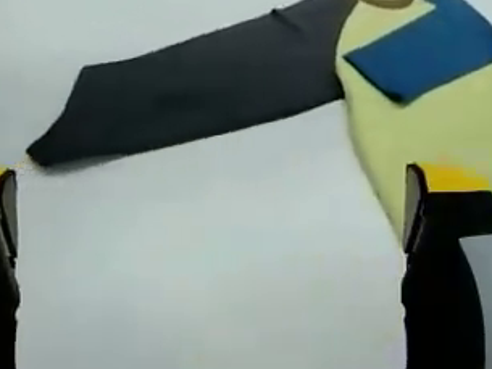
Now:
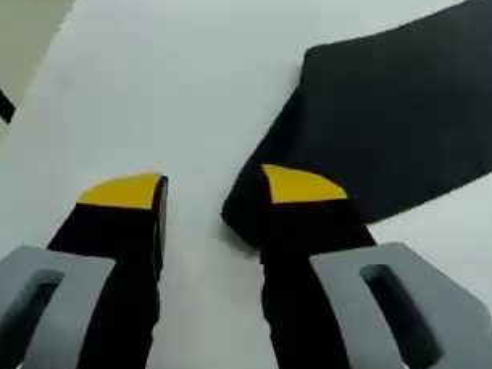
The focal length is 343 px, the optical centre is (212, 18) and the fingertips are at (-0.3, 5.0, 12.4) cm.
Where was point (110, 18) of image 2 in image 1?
out of view
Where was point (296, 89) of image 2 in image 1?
[71, 96]
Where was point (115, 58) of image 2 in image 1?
out of view
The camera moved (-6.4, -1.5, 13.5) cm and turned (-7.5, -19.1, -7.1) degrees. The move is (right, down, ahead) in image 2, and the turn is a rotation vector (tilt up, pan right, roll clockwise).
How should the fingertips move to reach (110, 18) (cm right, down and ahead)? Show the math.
Match in image 1: out of view, so can't triangulate
Depth ≈ 23.6 cm
Right of the camera ≈ -7.2 cm
Down from the camera ≈ 0.0 cm
From the fingertips = (right, down, depth) − fingertips = (-7.2, 0.0, 23.6) − (-0.3, 5.0, 12.4) = (-6.9, -5.0, 11.2) cm
Between the fingers? no
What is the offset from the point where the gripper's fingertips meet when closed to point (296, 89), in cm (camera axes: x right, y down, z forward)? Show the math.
Match in image 1: (71, 96)
Lens distortion: too large to triangulate
Depth ≈ 17.7 cm
Right of the camera ≈ 4.5 cm
Down from the camera ≈ 3.8 cm
From the fingertips = (right, down, depth) − fingertips = (4.5, 3.8, 17.7) − (-0.3, 5.0, 12.4) = (4.8, -1.2, 5.3) cm
Between the fingers? no
